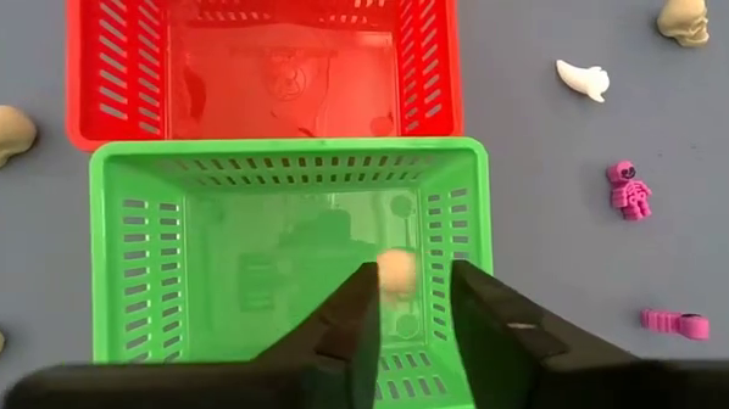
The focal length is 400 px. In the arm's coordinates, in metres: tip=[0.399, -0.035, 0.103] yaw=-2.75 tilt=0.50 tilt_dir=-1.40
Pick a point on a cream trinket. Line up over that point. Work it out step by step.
Cream trinket: at (396, 273)
Where the gripper would land: (371, 277)
Offset right in the image ≈ 0.014 m
Offset up in the image ≈ 0.002 m
Image right, in the arm's axes = (cos(yaw), sin(yaw)) = (cos(-2.75), sin(-2.75)) = (-0.924, -0.382)
Image up, in the arm's axes = (-sin(yaw), cos(yaw)) = (0.382, -0.924)
Move = offset right × image right + offset up × image up = 0.014 × (-0.924, -0.382) + 0.002 × (0.382, -0.924) = (-0.012, -0.007) m
Goal = tip + move = (0.399, -0.035) + (-0.012, -0.007) = (0.387, -0.042) m
Length of the move = √((-0.012)² + (-0.007)²) = 0.014 m
Lined up before the move (within 0.02 m)? 0.014 < 0.02, so yes
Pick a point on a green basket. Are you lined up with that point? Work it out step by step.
Green basket: at (134, 244)
Where the gripper would land: (371, 277)
Offset right in the image ≈ -0.101 m
Offset up in the image ≈ 0.013 m
Image right, in the arm's axes = (cos(yaw), sin(yaw)) = (cos(-2.75), sin(-2.75)) = (-0.924, -0.382)
Image up, in the arm's axes = (-sin(yaw), cos(yaw)) = (0.382, -0.924)
Move = offset right × image right + offset up × image up = -0.101 × (-0.924, -0.382) + 0.013 × (0.382, -0.924) = (0.098, 0.027) m
Goal = tip + move = (0.399, -0.035) + (0.098, 0.027) = (0.497, -0.008) m
Length of the move = √(0.098² + 0.027²) = 0.102 m
Lined up (within 0.02 m)? 0.102 ≥ 0.02, so no
